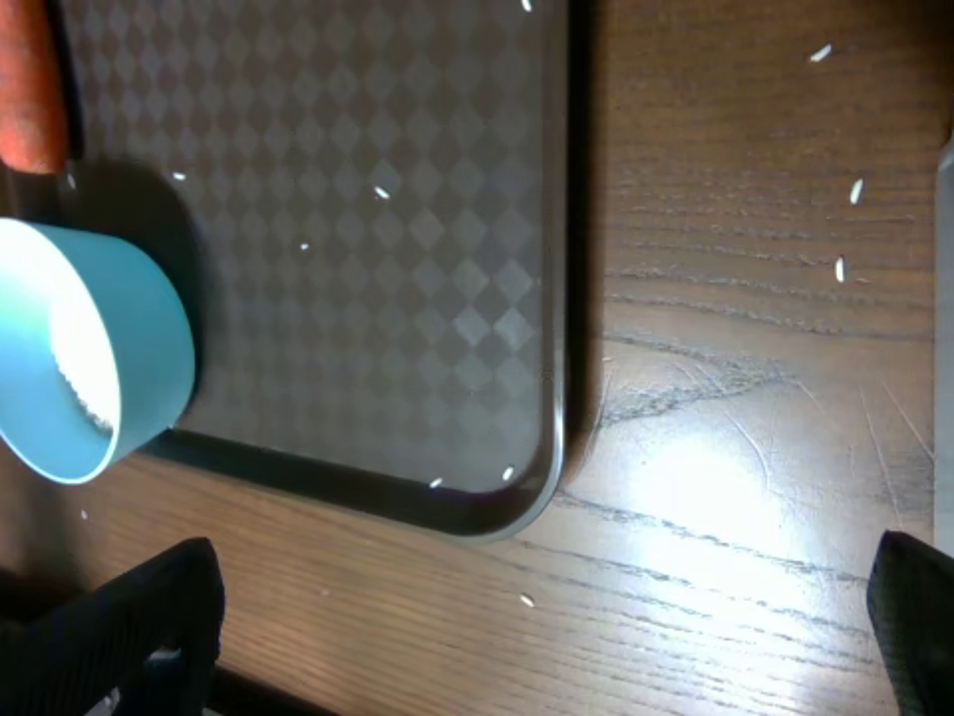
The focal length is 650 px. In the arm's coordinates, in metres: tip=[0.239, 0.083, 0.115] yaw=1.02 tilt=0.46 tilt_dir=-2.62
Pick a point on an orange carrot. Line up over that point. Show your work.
Orange carrot: pixel (20, 56)
Going straight down, the gripper lands at: (712, 384)
Gap right in the image ≈ -0.307 m
Gap up in the image ≈ 0.123 m
Image right, in the arm's axes = (cos(yaw), sin(yaw)) = (cos(1.02), sin(1.02)) = (0.523, 0.852)
Image up, in the arm's axes = (-sin(yaw), cos(yaw)) = (-0.852, 0.523)
Move = gap right × image right + gap up × image up = -0.307 × (0.523, 0.852) + 0.123 × (-0.852, 0.523) = (-0.265, -0.197) m
Goal = tip + move = (0.239, 0.083) + (-0.265, -0.197) = (-0.026, -0.114) m
Length of the move = √((-0.265)² + (-0.197)²) = 0.330 m
Lined up to begin with (within 0.02 m)? 0.330 ≥ 0.02, so no
